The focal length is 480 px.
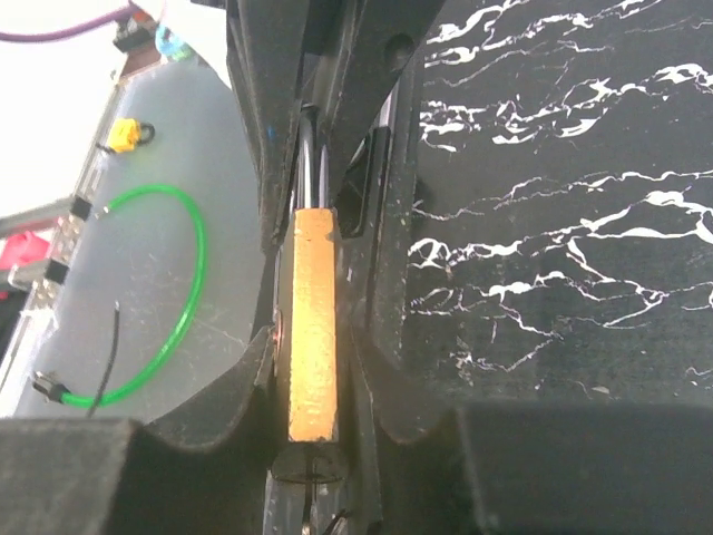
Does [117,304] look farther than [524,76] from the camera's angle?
Yes

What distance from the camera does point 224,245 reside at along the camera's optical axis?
0.536 m

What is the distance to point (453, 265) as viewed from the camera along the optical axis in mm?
394

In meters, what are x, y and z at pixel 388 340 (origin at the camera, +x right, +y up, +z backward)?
(0.025, -0.059, -0.396)

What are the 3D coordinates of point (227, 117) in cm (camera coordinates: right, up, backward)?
(-17.4, 20.2, -64.1)

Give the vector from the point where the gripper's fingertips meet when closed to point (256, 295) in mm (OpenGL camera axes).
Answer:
(-88, -8, -333)

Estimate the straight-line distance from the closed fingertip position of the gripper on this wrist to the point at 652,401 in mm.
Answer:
247

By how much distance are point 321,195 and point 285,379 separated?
0.055m

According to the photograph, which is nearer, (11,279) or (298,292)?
(298,292)

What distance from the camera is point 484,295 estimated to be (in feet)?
1.223

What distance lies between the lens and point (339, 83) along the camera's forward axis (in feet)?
0.438

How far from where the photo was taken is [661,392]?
0.297 meters

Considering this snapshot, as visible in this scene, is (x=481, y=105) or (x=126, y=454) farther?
(x=481, y=105)

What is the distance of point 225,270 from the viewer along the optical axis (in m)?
0.519

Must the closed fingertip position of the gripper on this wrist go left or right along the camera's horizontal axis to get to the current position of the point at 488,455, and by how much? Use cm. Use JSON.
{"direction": "right", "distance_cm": 2.2}

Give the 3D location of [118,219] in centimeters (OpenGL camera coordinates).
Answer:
(-34.3, 7.0, -67.0)

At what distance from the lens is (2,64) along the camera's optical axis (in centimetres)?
169.1

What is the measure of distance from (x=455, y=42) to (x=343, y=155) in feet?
1.354

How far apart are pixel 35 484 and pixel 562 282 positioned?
1.181 ft

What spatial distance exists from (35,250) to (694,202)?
834 mm

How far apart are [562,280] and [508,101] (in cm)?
17.8

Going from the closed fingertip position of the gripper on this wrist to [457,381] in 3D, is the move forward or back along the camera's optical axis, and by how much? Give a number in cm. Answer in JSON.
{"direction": "forward", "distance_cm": 20.5}

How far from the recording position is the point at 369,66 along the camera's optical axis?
13.0 centimetres

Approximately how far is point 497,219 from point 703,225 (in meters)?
0.131

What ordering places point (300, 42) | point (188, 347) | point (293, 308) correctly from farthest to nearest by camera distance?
1. point (188, 347)
2. point (300, 42)
3. point (293, 308)

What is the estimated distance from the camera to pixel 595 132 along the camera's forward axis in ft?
1.266

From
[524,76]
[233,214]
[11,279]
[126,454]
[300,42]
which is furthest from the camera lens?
[11,279]
